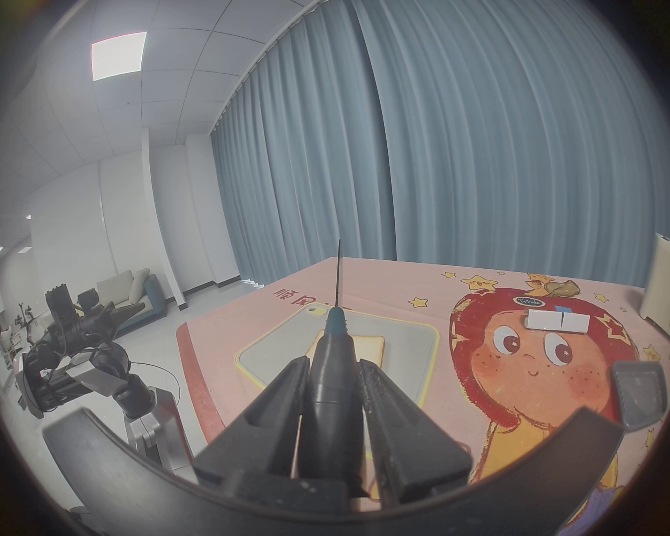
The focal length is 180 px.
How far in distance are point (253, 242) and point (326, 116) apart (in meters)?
1.804

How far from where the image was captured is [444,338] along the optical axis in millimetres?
216

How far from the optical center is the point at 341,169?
1.107 meters

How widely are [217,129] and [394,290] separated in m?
3.540

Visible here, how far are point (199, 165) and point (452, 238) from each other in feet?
12.213

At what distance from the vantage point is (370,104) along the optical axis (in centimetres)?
80.0

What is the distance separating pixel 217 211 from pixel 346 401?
3541mm

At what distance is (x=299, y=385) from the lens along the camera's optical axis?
0.067 m

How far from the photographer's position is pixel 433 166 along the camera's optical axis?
748mm

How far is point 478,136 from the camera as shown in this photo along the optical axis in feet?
1.859

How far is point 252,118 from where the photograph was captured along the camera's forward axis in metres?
1.531

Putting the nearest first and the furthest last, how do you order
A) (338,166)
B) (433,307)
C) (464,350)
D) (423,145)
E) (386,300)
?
(464,350)
(433,307)
(386,300)
(423,145)
(338,166)

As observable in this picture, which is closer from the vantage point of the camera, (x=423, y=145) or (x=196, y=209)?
(x=423, y=145)

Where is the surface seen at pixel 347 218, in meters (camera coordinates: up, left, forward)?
(0.337, -0.084, 1.229)

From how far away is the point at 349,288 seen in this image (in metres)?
0.427

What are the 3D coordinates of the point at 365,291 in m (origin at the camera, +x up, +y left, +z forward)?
(-0.052, -0.067, 0.395)

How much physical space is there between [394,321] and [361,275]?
22.4 centimetres

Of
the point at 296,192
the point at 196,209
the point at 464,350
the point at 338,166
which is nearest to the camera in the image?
the point at 464,350

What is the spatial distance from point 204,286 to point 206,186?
180.7 centimetres

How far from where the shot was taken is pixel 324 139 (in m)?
1.084

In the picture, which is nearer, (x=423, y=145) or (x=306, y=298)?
(x=306, y=298)

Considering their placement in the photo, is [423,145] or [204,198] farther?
[204,198]

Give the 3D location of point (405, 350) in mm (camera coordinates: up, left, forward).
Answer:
(-106, -90, 211)
